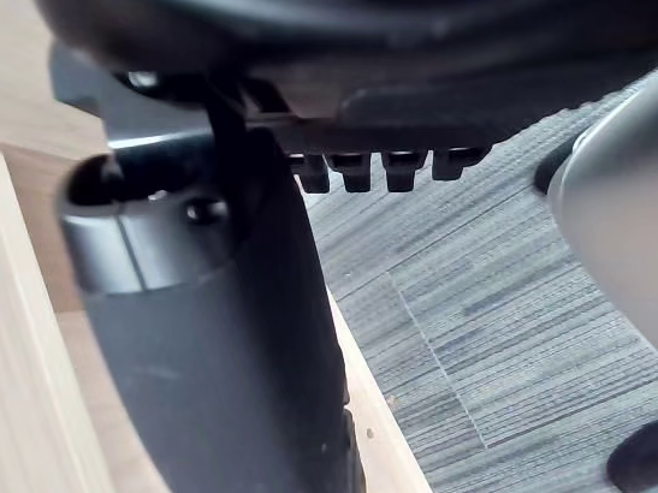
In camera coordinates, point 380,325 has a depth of 0.614 m.
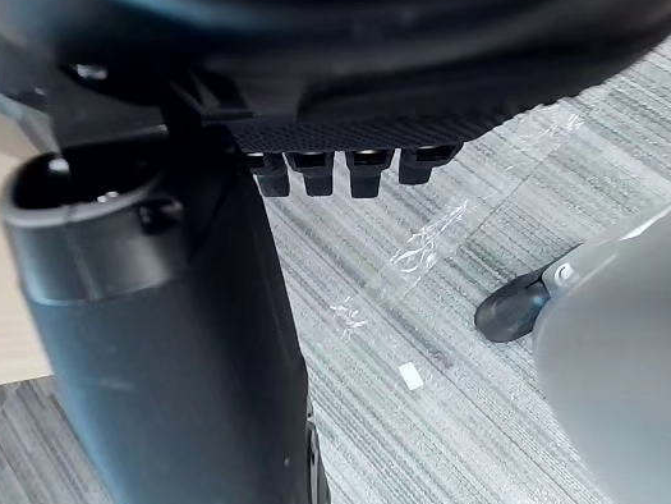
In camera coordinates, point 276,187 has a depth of 0.118 m.
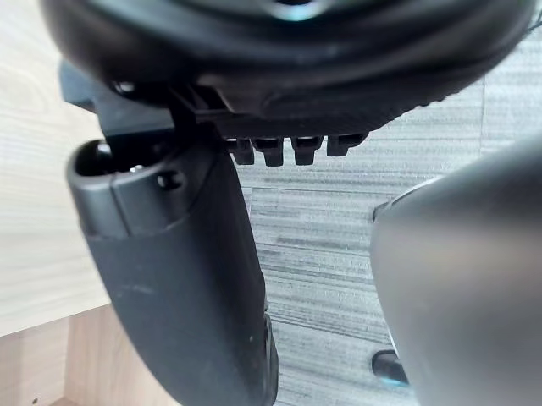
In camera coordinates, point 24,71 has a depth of 0.249 m.
